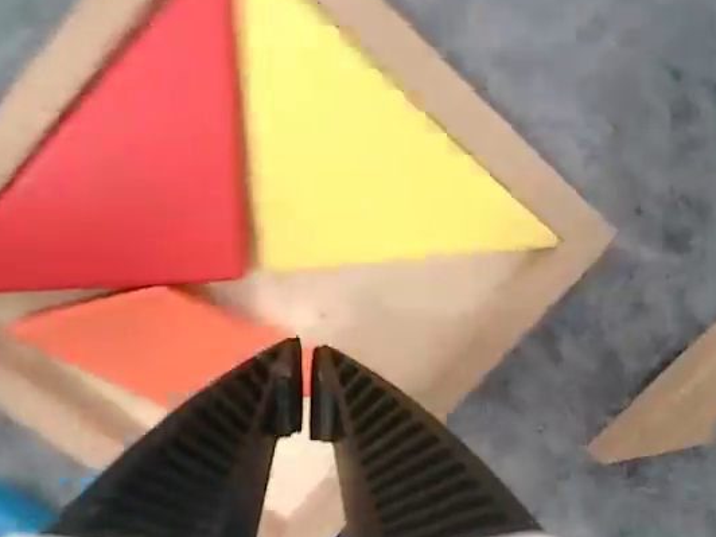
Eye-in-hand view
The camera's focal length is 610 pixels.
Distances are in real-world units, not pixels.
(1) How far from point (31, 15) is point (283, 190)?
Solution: 2.7 inches
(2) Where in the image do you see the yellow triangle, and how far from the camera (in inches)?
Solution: (353, 168), 5.5 inches
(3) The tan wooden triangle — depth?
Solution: 6.8 inches
